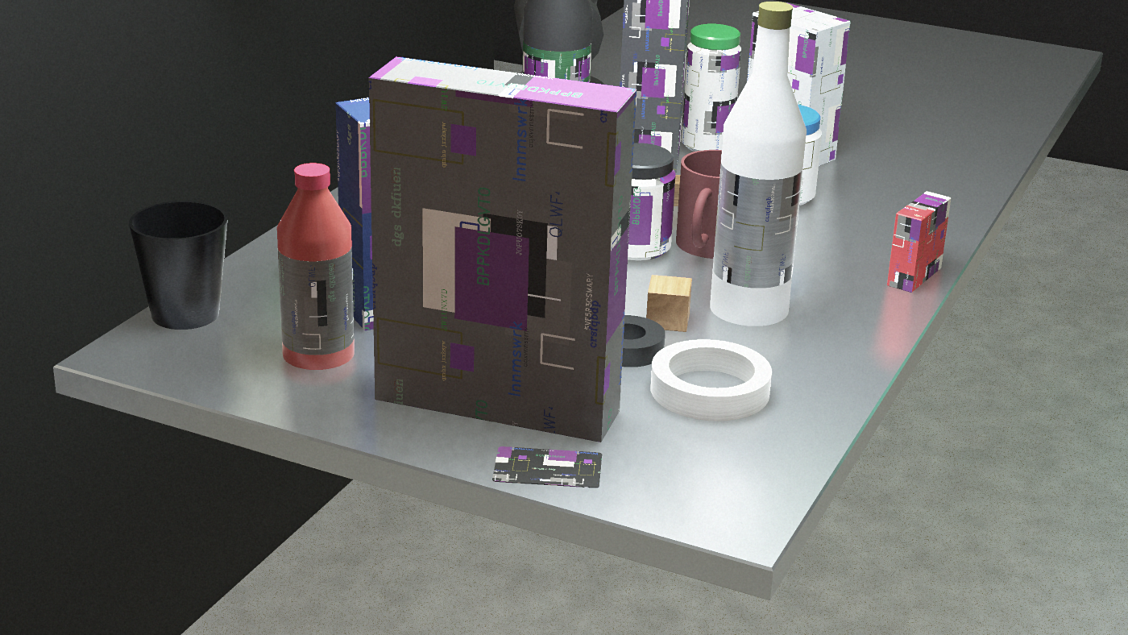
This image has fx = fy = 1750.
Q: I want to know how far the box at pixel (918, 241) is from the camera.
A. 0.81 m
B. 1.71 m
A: B
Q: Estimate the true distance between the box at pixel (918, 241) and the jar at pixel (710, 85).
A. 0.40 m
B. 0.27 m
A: A
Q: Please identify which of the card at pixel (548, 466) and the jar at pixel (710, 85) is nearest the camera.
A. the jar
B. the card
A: B
